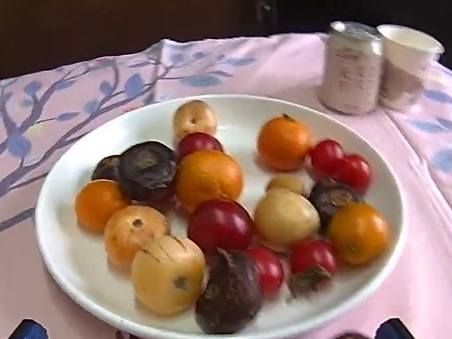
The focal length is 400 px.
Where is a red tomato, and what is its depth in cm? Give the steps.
Position in the image: (217, 223)
Endpoints: (187, 230), (252, 220)
Size in the image = sqrt((252 - 187)**2 + (230 - 220)**2) = 66 px
Real size ~ 3.8 cm
Distance from the camera = focal length * real size / size in the image = 400 * 3.8 / 66 = 23.0 cm
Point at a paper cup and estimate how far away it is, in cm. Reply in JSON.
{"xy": [408, 51], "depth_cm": 34.9}
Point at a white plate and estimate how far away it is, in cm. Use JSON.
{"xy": [74, 255], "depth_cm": 24.4}
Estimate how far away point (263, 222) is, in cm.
23.7
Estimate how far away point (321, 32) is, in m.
1.02
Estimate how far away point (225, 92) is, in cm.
43.5
